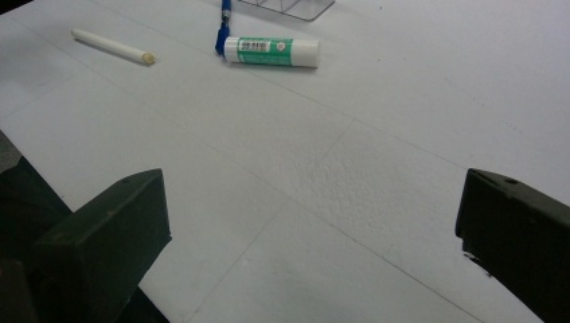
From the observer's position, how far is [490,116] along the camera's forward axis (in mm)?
239

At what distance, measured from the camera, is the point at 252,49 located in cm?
29.1

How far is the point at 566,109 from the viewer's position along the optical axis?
23.5 cm

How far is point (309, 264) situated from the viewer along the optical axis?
7.42 inches

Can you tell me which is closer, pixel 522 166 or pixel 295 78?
pixel 522 166

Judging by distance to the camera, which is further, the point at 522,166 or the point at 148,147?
the point at 148,147

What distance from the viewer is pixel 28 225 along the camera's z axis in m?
0.300

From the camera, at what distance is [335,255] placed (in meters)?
0.190

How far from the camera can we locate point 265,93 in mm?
283

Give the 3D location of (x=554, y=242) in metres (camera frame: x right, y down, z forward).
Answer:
(0.058, 0.018, 0.063)

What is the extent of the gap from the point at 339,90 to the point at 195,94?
142 mm

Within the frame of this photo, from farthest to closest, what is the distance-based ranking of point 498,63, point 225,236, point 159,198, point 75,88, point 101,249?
1. point 75,88
2. point 498,63
3. point 225,236
4. point 159,198
5. point 101,249

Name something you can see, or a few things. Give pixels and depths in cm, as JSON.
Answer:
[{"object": "blue pen", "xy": [222, 26], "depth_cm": 34.4}, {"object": "green label", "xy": [270, 53], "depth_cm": 28.8}]

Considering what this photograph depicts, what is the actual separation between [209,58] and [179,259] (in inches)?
8.70

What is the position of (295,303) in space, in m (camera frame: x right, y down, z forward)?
(0.006, 0.086, 0.177)

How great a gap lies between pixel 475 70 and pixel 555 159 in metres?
0.104

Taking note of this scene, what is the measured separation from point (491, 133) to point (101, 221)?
10.44 inches

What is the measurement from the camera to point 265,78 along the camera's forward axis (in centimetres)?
29.5
